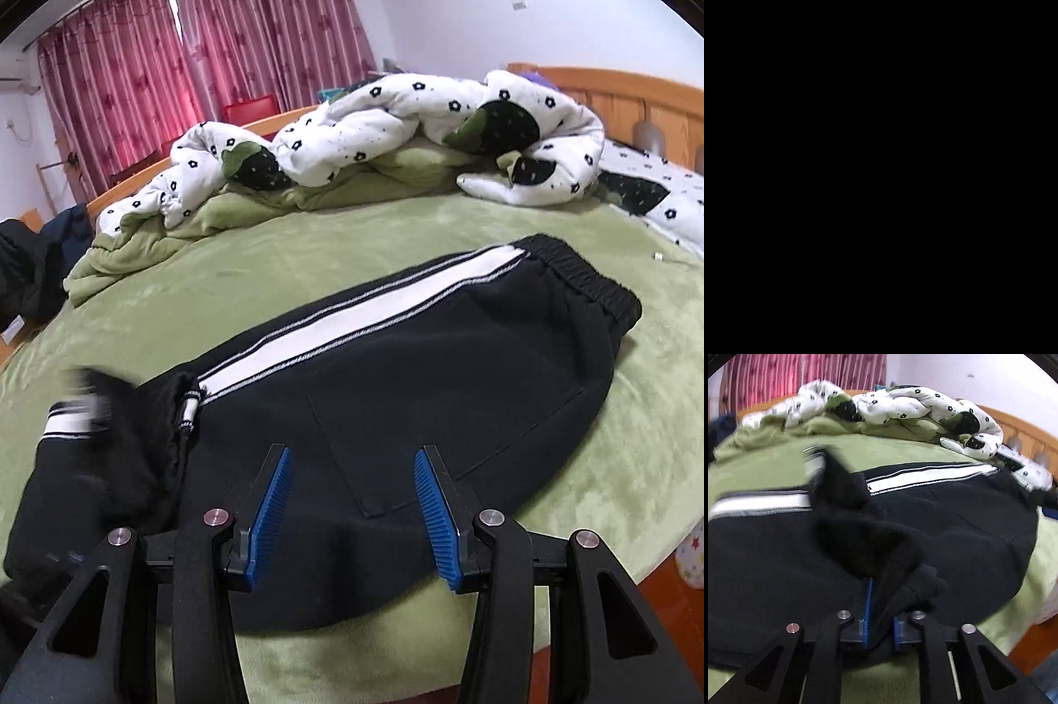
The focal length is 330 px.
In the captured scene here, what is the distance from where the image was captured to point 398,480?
0.19m

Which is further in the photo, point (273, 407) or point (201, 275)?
point (201, 275)

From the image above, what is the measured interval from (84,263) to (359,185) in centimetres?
82.7

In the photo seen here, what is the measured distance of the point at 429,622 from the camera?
0.14 m

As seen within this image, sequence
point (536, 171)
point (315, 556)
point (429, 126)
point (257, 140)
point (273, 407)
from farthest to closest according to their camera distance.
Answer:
point (257, 140) → point (429, 126) → point (536, 171) → point (273, 407) → point (315, 556)

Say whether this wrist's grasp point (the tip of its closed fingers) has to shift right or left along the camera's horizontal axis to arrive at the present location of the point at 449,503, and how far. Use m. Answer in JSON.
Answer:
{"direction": "right", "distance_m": 0.025}

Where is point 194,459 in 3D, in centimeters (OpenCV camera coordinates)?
(-13.4, 9.0, 25.2)

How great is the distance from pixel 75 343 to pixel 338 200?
0.67 m

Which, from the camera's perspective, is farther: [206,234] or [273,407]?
[206,234]

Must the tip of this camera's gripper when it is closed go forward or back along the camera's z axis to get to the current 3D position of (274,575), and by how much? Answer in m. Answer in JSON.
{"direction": "forward", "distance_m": 0.033}

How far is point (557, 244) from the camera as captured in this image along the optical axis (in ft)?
0.93

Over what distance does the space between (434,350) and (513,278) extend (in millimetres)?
109

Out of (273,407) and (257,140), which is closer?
(273,407)

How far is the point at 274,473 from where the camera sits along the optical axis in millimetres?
95

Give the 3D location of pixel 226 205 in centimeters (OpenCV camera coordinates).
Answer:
(-30.7, -36.3, 72.8)

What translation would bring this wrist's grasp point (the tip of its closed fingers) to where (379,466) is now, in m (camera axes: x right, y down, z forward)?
(0.016, 0.030, 0.078)

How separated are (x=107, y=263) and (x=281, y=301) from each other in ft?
2.24

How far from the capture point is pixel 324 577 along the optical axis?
156 millimetres

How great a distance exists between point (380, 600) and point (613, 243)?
1.916ft

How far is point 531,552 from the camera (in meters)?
0.06

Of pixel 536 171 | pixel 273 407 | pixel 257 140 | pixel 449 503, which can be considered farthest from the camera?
pixel 257 140

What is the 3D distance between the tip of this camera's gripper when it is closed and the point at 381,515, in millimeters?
72

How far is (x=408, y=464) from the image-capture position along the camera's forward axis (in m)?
0.20

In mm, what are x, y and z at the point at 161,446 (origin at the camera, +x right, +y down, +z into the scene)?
(-166, 80, 249)

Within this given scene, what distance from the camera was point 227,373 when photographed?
313mm

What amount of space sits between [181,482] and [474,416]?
9.06 inches

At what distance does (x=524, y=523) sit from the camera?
16.6 cm
